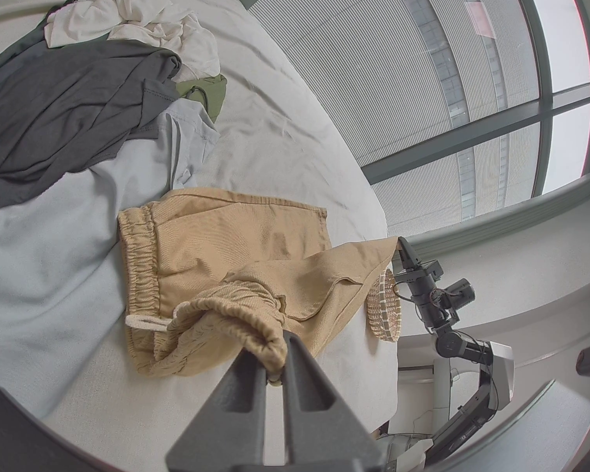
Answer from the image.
**Question:** Depth to the surface at x=88, y=263, please. Use cm. No need to be exact.
**Answer:** I'd estimate 11 centimeters.

**Question:** I need to know which is nearer the camera, the surface at x=361, y=124 or the surface at x=201, y=162.
**Answer:** The surface at x=201, y=162, it seems.

**Question:** Tell me the distance between the camera and the surface at x=407, y=341. Use cm. No need to be exact.
**Answer:** Somewhere near 193 centimeters.

**Question:** The surface at x=328, y=110 closer than 160 centimeters to the lens? Answer yes or no.
**Answer:** Yes

**Question:** Measure how far the surface at x=249, y=132 and the surface at x=183, y=97 are from each other. Use cm. No need to be exact.
**Answer:** ~16 centimeters

**Question:** How far does the surface at x=249, y=132 lie from the point of view of this shot (cm)? No need to be exact.
**Answer:** 37 centimeters, roughly.

